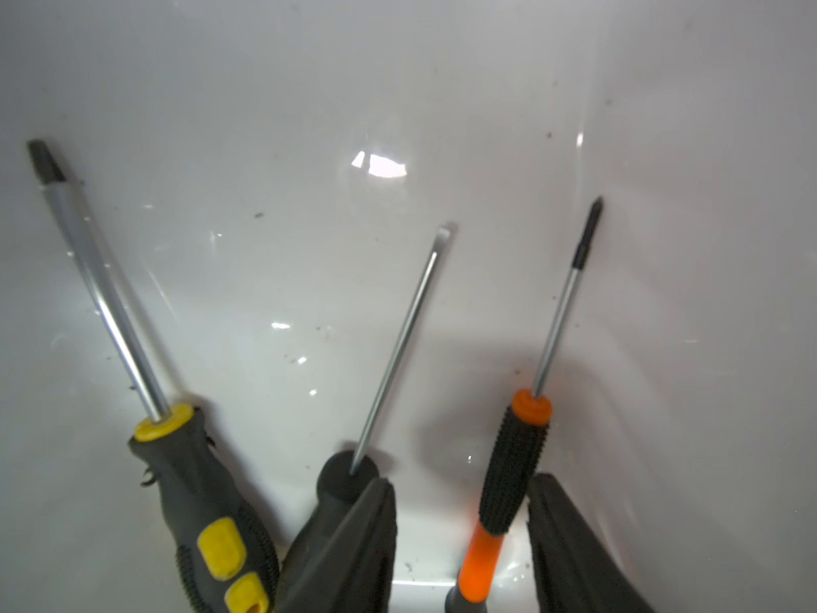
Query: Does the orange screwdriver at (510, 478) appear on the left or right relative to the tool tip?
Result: right
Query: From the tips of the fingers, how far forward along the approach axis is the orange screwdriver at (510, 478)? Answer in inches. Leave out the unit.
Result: 0.4
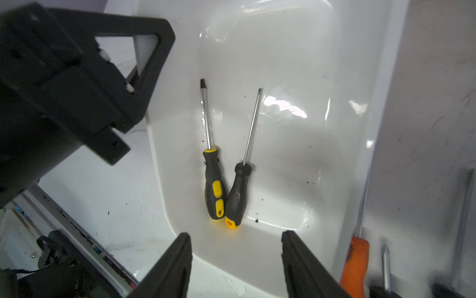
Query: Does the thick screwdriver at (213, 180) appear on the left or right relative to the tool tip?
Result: left
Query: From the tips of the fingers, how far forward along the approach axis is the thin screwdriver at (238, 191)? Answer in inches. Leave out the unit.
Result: 3.3
